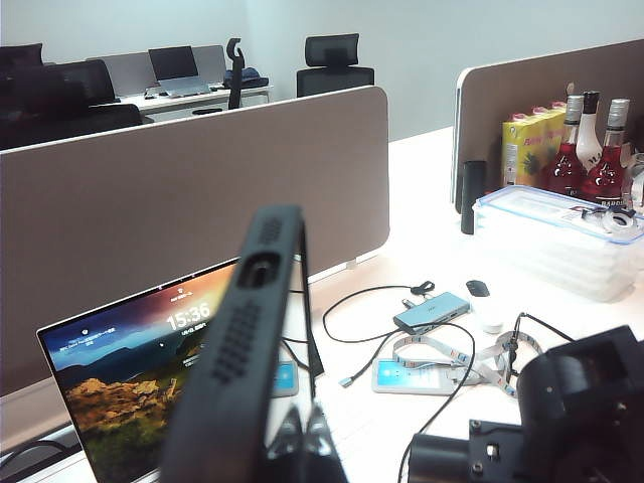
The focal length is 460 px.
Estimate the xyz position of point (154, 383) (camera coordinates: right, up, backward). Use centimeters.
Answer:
(-20.4, -16.4, -53.3)

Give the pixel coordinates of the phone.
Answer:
(286,378)

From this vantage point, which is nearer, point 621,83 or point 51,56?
point 621,83

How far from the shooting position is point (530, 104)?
1.077 meters

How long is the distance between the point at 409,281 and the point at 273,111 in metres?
0.401

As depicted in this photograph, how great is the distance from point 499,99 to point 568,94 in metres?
0.268

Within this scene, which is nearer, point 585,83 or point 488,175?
point 488,175

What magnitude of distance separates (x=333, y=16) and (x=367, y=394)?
11.274 ft

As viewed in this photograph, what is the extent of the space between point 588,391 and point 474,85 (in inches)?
33.91

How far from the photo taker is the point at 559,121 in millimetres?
1026

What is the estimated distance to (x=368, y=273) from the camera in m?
0.910

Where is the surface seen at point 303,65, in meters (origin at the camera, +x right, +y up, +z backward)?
(-0.237, 1.546, -4.007)

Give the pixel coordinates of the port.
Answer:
[260,273]

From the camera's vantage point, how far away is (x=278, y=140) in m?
0.738

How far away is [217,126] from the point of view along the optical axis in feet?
2.214

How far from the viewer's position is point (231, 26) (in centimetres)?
477.7

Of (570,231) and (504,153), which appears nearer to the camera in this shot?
(570,231)

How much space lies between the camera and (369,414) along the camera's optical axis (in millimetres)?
578

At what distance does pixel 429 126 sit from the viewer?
296.9 centimetres
